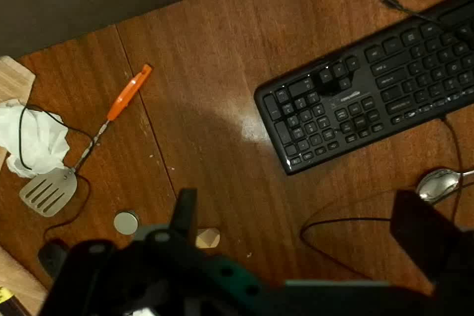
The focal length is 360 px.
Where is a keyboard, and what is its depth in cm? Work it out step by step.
Location: (351, 103)
Endpoints: (389, 26), (428, 121)
Size in pixels = √((428 − 389)² + (121 − 26)²) = 103 px
Actual size ≈ 14.0 cm
Distance from the camera = focal length × actual size / size in pixels = 360 × 14.0 / 103 = 48.9 cm
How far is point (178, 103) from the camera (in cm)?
54.5
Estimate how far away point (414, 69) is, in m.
0.481
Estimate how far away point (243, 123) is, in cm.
54.4
